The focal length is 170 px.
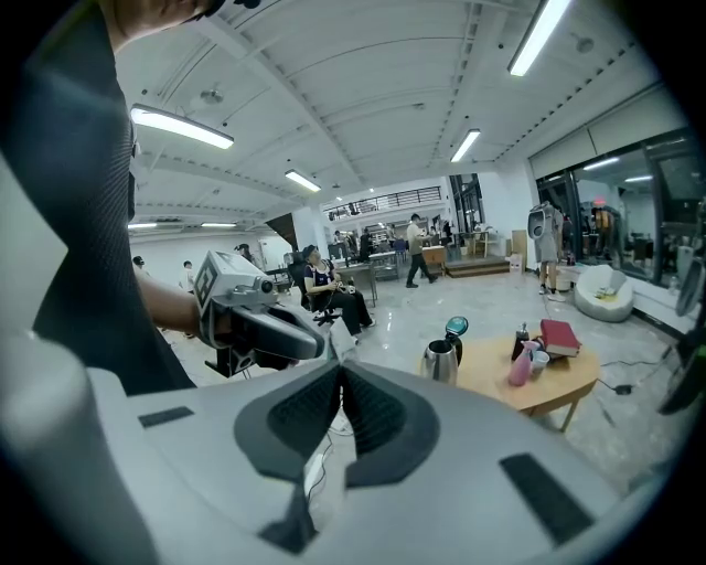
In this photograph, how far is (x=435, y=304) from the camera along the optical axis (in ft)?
8.056

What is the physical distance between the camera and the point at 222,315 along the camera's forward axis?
142mm

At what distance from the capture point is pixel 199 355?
1921 mm

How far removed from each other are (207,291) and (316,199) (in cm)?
506.6

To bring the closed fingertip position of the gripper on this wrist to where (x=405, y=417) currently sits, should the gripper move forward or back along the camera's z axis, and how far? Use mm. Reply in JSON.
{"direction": "back", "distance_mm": 46}

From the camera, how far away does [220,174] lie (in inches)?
85.61

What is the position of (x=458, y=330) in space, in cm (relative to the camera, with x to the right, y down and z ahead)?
(42.4, 18.2, 54.8)

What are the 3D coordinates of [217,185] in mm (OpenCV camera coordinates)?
(-2563, -1930, 2569)

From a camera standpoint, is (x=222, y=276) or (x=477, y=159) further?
(x=477, y=159)

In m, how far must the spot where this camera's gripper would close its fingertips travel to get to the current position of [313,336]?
0.047

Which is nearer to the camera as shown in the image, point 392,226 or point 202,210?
point 202,210

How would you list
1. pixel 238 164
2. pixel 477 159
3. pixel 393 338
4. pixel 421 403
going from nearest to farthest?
pixel 421 403, pixel 393 338, pixel 238 164, pixel 477 159

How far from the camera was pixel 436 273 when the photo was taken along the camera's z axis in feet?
13.013

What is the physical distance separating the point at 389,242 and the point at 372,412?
505.5cm

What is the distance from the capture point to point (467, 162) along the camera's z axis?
3060 millimetres

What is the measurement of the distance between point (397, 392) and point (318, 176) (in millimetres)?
4151

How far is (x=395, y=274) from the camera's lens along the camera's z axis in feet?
14.838

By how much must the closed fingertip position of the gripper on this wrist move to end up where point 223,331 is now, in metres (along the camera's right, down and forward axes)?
(-0.121, -0.002, 0.041)

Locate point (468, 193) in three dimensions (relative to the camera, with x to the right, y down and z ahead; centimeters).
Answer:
(385.8, -280.6, 421.5)

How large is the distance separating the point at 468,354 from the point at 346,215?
485.9 cm

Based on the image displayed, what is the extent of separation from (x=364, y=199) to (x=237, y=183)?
338.8 cm

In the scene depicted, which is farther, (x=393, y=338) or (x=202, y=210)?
(x=202, y=210)

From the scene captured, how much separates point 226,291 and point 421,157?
4312 millimetres

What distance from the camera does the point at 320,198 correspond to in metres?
4.470

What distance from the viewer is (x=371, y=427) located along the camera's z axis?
7.3 cm

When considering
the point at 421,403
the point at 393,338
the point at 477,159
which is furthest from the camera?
the point at 477,159

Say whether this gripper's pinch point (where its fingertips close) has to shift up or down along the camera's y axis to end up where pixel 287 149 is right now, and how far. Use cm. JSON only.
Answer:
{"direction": "up", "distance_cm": 219.0}
